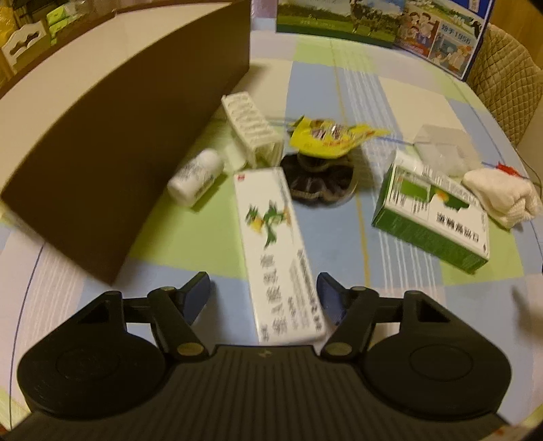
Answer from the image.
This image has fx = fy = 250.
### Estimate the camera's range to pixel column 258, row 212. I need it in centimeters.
17.0cm

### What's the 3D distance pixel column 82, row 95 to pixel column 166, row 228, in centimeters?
12.3cm

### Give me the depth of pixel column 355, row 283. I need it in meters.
0.172m

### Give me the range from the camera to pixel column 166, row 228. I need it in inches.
7.5in

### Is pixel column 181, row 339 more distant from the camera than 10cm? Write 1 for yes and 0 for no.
0

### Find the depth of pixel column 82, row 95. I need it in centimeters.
9.1cm

